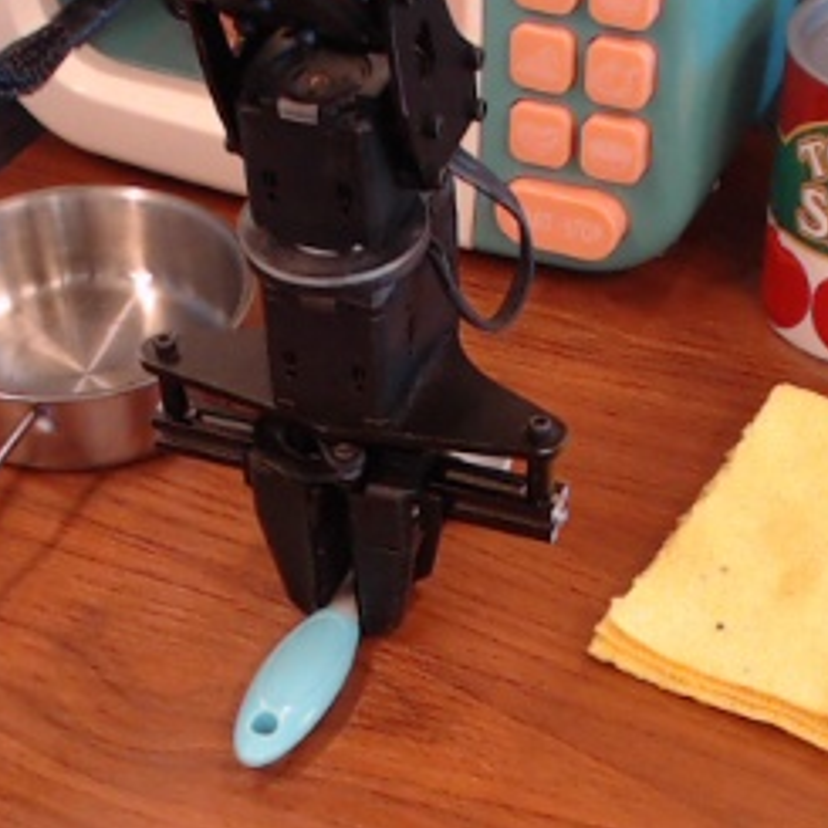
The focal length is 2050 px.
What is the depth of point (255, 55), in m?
0.42
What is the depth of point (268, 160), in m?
0.41
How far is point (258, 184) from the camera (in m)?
0.41
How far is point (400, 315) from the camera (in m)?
0.44
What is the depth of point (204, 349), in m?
0.47
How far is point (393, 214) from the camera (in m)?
0.42
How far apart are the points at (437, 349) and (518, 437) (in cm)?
3.6
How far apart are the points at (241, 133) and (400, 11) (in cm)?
5.8
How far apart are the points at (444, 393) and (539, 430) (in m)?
0.03
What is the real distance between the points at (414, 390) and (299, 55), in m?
0.08
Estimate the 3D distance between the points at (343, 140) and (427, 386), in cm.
7.4
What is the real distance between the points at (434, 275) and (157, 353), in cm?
6.8
